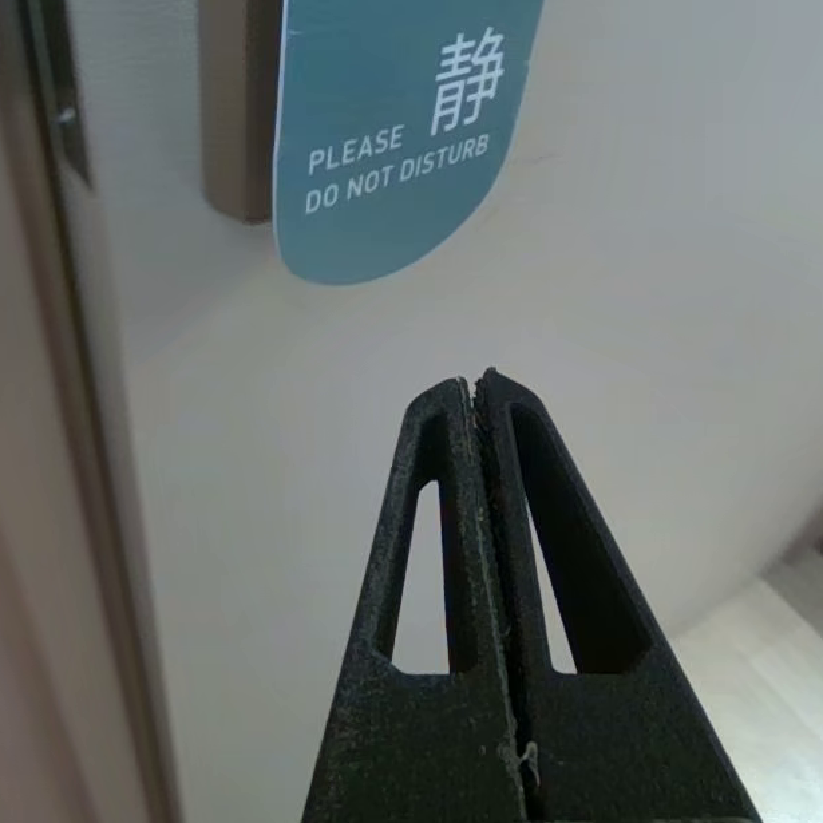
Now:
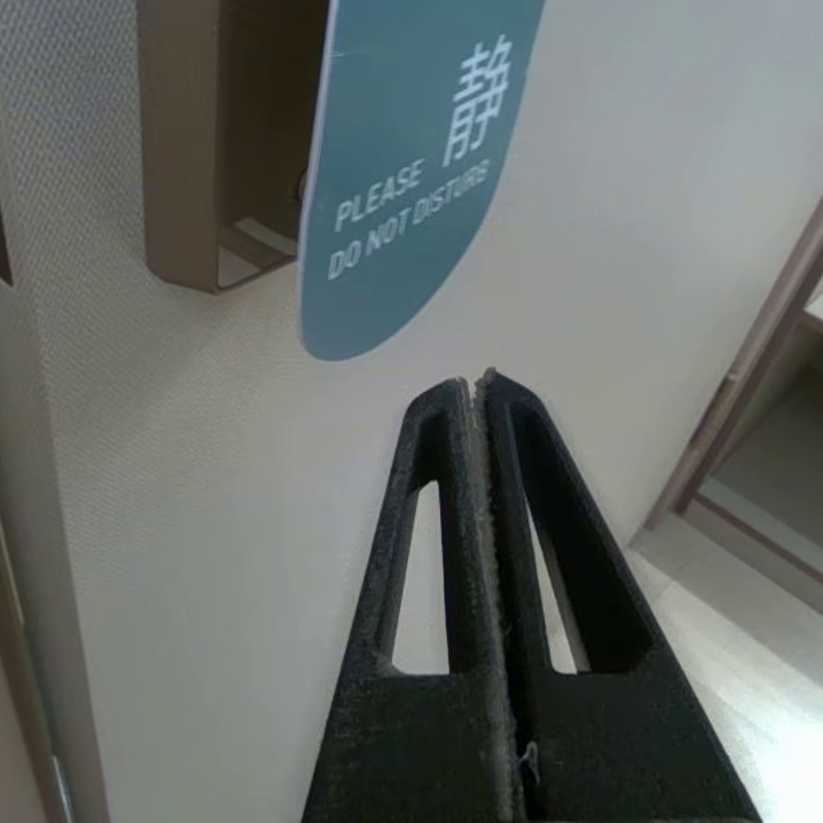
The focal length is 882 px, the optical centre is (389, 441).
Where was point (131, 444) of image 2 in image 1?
[190, 346]
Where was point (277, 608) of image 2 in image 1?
[331, 528]
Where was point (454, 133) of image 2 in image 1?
[440, 107]
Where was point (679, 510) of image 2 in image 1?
out of view
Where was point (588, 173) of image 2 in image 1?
[680, 171]
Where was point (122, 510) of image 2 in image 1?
[181, 401]
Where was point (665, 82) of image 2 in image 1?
[776, 90]
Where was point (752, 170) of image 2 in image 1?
out of view
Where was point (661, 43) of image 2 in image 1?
[768, 51]
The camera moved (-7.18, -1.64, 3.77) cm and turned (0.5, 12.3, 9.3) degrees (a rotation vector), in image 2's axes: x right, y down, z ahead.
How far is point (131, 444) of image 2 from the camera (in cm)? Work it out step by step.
In image 1: (190, 346)
Lens distortion: small
Without the rotation = (190, 346) rotated by (-0.5, -12.3, -9.3) degrees = (-35, 399)
Shift in x = -35 − 131 = -166 px
Pixels from centre = -35 − 389 = -424 px
Depth = (focal length × move right − pixels from centre × move ahead) ÷ shift = (882 × (-7.18) − (-424) × 3.77) ÷ (-166) = (-6332.76 − (-1598.48)) ÷ (-166) = -4734.28 ÷ (-166) = 28.5 cm
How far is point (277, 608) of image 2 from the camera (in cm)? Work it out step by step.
In image 1: (331, 528)
Lens distortion: small
Without the rotation = (331, 528) rotated by (-0.5, -12.3, -9.3) degrees = (152, 563)
Shift in x = 152 − 277 = -125 px
Pixels from centre = 152 − 389 = -237 px
Depth = (focal length × move right − pixels from centre × move ahead) ÷ shift = (882 × (-7.18) − (-237) × 3.77) ÷ (-125) = (-6332.76 − (-893.49)) ÷ (-125) = -5439.27 ÷ (-125) = 43.5 cm
